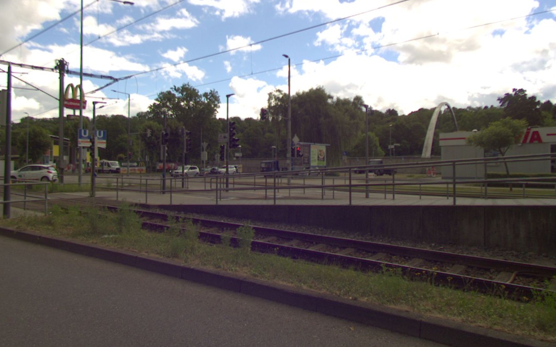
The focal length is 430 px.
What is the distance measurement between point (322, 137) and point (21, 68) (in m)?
46.0

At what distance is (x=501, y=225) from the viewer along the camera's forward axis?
8337 millimetres

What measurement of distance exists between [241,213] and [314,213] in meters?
2.53

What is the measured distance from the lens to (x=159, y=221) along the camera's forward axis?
1255 centimetres

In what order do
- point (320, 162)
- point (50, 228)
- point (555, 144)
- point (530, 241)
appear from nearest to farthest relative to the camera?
point (530, 241) < point (50, 228) < point (555, 144) < point (320, 162)

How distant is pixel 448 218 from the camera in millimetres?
8951

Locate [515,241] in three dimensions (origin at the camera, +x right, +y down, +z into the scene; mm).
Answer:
(4335, 1197, 8200)

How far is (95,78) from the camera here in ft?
91.3

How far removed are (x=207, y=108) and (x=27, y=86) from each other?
5414cm

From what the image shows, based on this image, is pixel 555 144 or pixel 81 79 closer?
pixel 81 79

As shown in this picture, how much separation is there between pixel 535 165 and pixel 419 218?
106 ft

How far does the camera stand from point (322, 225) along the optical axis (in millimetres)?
10874

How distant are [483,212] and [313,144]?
5776 centimetres

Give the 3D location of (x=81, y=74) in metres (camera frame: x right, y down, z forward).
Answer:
(-11.13, -5.47, 23.72)

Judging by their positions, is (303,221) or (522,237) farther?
(303,221)

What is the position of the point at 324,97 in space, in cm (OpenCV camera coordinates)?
(715, -1136, 6665)

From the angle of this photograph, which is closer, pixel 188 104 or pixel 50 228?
pixel 50 228

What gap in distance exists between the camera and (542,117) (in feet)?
258

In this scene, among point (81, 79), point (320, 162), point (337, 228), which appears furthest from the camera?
point (320, 162)

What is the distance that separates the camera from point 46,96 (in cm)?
2583

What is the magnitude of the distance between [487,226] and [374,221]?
2316mm

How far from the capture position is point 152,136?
6918cm

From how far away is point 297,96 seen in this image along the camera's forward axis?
6933 cm
